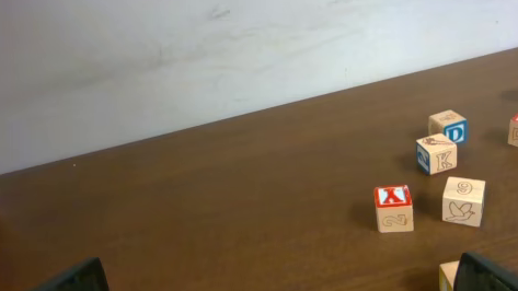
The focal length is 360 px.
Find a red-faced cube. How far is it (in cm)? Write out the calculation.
Pixel: (393, 206)
Edges: (392, 186), (395, 231)
Apparent span = √((395 − 392)² + (231 − 186)²) = 45 px
Real span ≈ 4.1 cm
Depth = focal length × real span / apparent span = 360 × 4.1 / 45 = 32.8 cm
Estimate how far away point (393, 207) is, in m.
0.311
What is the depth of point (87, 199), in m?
0.504
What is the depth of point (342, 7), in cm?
56.3
